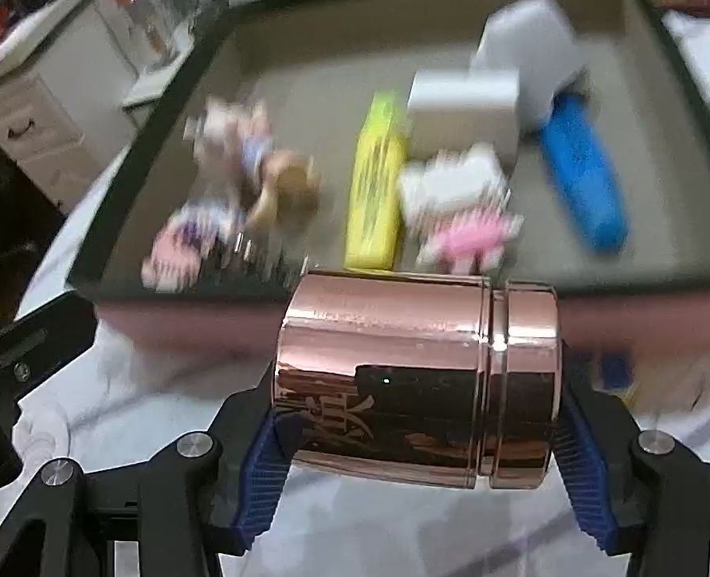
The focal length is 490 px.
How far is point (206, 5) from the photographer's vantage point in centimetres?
105.0

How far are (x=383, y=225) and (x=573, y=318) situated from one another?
0.099 meters

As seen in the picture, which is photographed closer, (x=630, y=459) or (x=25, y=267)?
(x=630, y=459)

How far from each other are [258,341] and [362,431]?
0.126 metres

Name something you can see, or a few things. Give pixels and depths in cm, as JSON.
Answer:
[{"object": "tray", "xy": [670, 319], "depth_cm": 14.3}, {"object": "rose-gold canister", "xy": [419, 383], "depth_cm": 8.4}, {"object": "blue case", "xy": [586, 176], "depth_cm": 19.4}, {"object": "white box", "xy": [463, 120], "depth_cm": 21.4}, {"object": "yellow case", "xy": [377, 184], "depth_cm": 23.1}]

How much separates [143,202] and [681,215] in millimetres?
274

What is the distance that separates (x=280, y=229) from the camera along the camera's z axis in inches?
10.03

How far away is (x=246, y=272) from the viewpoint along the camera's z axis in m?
0.224

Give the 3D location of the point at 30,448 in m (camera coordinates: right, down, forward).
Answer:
(-0.192, 0.098, 0.232)

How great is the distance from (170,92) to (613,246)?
0.260 m

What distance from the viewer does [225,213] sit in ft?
0.785

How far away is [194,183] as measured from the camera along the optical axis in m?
0.295

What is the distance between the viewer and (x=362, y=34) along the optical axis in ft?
1.015

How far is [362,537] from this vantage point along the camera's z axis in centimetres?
17.0

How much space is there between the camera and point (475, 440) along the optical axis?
8.4 centimetres

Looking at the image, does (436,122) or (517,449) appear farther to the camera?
(436,122)

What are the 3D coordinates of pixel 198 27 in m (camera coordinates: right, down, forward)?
(-0.393, -0.602, 1.013)

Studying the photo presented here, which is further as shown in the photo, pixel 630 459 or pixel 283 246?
pixel 283 246
